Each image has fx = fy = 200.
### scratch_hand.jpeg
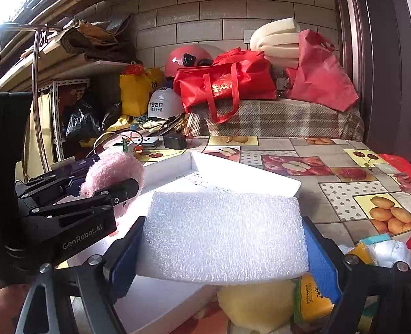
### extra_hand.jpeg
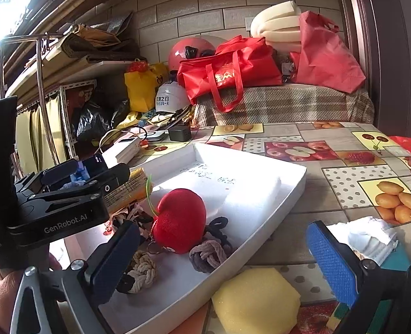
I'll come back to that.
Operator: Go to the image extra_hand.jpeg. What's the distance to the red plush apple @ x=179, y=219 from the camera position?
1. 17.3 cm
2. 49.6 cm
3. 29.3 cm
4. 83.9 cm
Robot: 1. 17.3 cm
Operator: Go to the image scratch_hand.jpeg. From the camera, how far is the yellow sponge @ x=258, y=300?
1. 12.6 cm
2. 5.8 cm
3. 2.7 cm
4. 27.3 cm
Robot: 1. 12.6 cm
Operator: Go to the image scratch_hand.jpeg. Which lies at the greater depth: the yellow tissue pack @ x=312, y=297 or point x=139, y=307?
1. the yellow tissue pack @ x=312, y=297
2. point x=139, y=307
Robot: 2. point x=139, y=307
